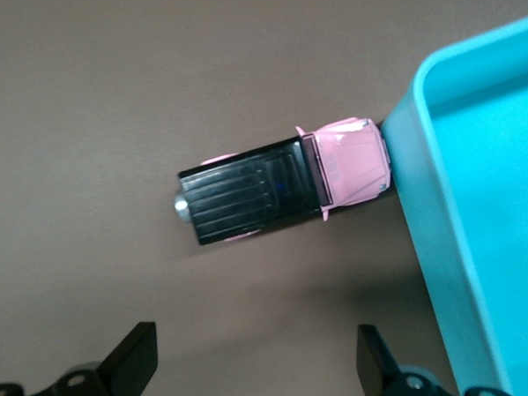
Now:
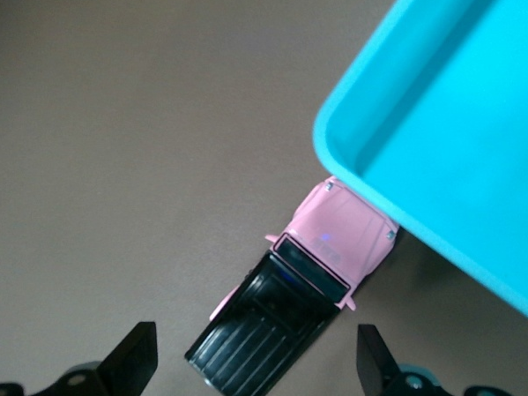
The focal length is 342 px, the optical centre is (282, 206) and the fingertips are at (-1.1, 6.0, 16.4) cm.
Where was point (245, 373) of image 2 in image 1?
[221, 214]
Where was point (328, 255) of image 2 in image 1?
[332, 171]
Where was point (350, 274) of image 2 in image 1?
[337, 195]
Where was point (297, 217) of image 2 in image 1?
[325, 130]
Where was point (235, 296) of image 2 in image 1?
[250, 153]
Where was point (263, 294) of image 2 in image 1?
[274, 164]
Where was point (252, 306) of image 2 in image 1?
[260, 168]
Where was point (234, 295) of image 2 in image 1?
[248, 152]
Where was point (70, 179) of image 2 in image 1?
out of view
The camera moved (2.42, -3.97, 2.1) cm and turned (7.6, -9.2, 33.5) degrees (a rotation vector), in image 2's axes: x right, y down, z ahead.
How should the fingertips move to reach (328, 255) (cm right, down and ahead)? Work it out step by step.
In image 1: (332, 171)
Lens distortion: small
Without the rotation = (332, 171) rotated by (-7.6, 9.2, -33.5) degrees = (370, 176)
Disparity in y = 176 - 255 = -79 px
Pixels from centre = 176 - 206 = -30 px
Depth = (focal length · move down - pixels from centre · move ahead) / disparity = (342 · (-3.97) - (-30) · 2.1) / (-79) = (-1357.74 - (-63)) / (-79) = -1294.74 / (-79) = 16.4 cm
Right of the camera = (x - centre x) · depth / focal length = (328 - 282) · 16.4 / 342 = 2.2 cm
Down from the camera = (y - centre y) · depth / focal length = (255 - 206) · 16.4 / 342 = 2.3 cm
Offset = (right, down, depth) - fingertips = (2.2, 2.3, 16.4) - (-1.1, 6.0, 16.4) = (3.3, -3.7, 0.0) cm
Is that point where the fingertips would close? no
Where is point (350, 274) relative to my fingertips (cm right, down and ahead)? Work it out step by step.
In image 1: (337, 195)
Lens distortion: small
Without the rotation = (337, 195) rotated by (-7.6, 9.2, -33.5) degrees = (389, 193)
Disparity in y = 193 - 274 = -81 px
Pixels from centre = 193 - 206 = -13 px
Depth = (focal length · move down - pixels from centre · move ahead) / disparity = (342 · (-3.97) - (-13) · 2.1) / (-81) = (-1357.74 - (-27.3)) / (-81) = -1330.44 / (-81) = 16.4 cm
Right of the camera = (x - centre x) · depth / focal length = (350 - 282) · 16.4 / 342 = 3.3 cm
Down from the camera = (y - centre y) · depth / focal length = (274 - 206) · 16.4 / 342 = 3.3 cm
Offset = (right, down, depth) - fingertips = (3.3, 3.3, 16.4) - (-1.1, 6.0, 16.4) = (4.4, -2.7, 0.0) cm
Is that point where the fingertips would close? no
